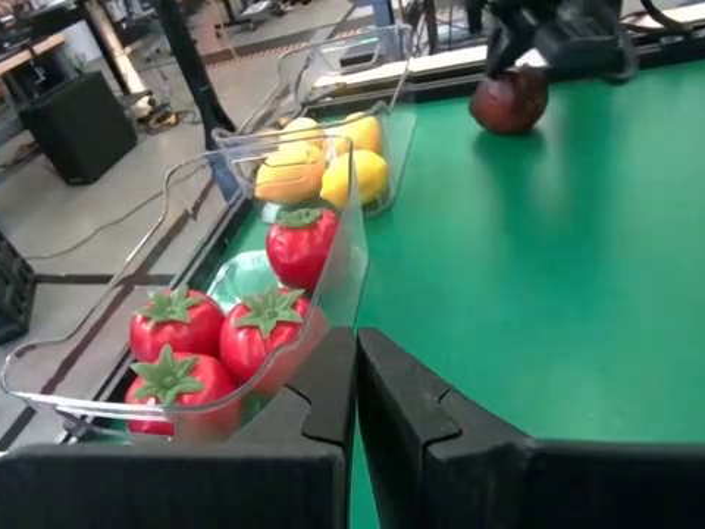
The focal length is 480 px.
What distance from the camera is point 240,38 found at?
4945mm

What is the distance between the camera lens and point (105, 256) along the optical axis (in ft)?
7.68

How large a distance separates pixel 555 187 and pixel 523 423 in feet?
0.78

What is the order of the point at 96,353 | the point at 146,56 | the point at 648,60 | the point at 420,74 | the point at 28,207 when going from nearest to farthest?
the point at 648,60, the point at 420,74, the point at 96,353, the point at 28,207, the point at 146,56

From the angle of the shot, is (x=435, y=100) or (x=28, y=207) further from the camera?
(x=28, y=207)

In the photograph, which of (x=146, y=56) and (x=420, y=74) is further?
(x=146, y=56)

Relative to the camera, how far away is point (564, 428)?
0.874 ft

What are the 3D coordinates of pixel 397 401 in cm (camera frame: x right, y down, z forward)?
(0.6, 2.0, 7.1)

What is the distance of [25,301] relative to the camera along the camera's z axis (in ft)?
6.86

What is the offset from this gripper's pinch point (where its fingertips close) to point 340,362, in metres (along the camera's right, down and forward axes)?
(-0.004, -0.003, -0.026)

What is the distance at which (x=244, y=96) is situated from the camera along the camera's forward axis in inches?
138.21

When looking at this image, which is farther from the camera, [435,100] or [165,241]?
[165,241]

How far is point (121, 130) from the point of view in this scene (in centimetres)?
339.8

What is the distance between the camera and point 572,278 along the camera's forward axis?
348 mm

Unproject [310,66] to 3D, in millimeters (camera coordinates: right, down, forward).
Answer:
(-66, -306, 734)

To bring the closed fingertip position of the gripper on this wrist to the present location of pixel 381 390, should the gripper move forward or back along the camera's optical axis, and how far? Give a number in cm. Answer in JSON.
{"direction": "back", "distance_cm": 3.0}

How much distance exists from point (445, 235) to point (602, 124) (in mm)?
216

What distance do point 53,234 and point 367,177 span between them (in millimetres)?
2873

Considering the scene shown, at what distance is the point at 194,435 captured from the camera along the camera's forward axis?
26.2 cm

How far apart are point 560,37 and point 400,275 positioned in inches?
8.81

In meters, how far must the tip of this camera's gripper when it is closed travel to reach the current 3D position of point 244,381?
0.20

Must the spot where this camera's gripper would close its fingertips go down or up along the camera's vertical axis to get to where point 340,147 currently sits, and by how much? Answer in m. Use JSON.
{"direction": "up", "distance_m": 0.130}

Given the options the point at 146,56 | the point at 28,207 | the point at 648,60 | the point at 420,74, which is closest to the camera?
the point at 648,60

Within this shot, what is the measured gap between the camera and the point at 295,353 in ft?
0.93

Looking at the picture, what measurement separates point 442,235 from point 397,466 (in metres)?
0.36

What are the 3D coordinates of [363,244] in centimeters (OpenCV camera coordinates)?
(0.8, -1.7, 40.7)

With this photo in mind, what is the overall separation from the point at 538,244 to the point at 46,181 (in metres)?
3.95
